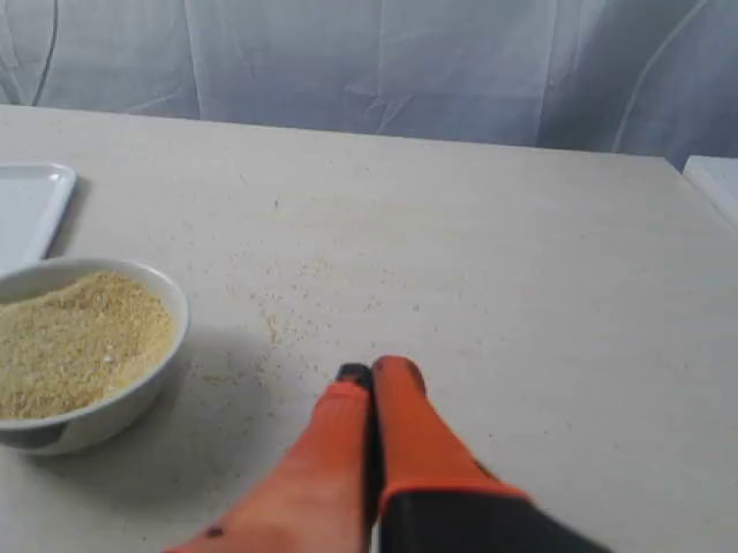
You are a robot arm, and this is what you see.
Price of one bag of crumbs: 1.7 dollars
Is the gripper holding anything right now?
No, its orange fingers appear closed with nothing visible between them.

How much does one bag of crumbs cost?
1.7 dollars

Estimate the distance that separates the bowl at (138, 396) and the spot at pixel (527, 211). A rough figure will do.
400 mm

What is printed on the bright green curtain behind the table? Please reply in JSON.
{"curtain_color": "greyish, not bright green", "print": "none visible"}

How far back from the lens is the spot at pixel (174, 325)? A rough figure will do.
320 mm

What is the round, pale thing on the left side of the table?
A bowl of tan crumbs

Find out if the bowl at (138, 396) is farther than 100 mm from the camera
yep

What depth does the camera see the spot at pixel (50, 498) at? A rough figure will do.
282 mm

